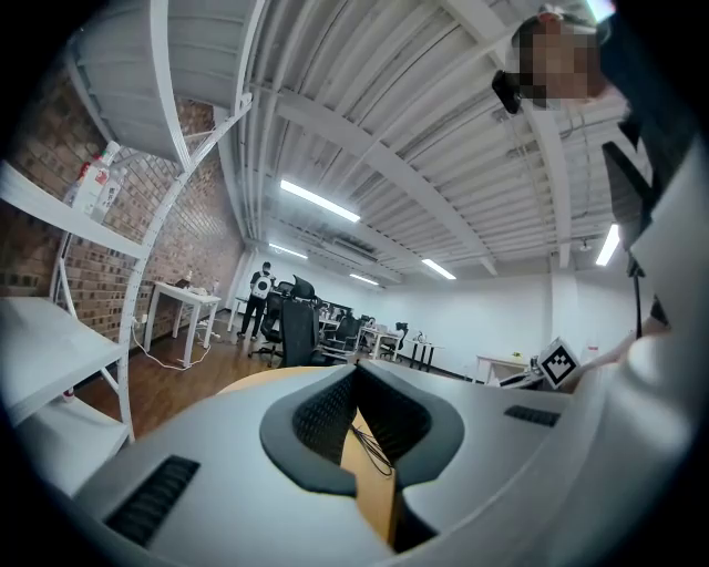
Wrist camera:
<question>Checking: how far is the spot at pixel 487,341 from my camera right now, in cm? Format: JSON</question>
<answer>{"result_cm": 285.0}</answer>
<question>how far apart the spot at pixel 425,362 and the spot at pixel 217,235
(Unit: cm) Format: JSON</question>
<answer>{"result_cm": 501.7}</answer>
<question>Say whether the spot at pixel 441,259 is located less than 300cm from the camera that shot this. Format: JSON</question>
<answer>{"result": false}</answer>
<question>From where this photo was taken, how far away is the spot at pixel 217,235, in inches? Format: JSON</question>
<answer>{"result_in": 88.2}</answer>
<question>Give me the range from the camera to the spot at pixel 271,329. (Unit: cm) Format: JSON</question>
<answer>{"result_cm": 207.3}</answer>
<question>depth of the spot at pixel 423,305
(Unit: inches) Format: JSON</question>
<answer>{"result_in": 172.0}</answer>
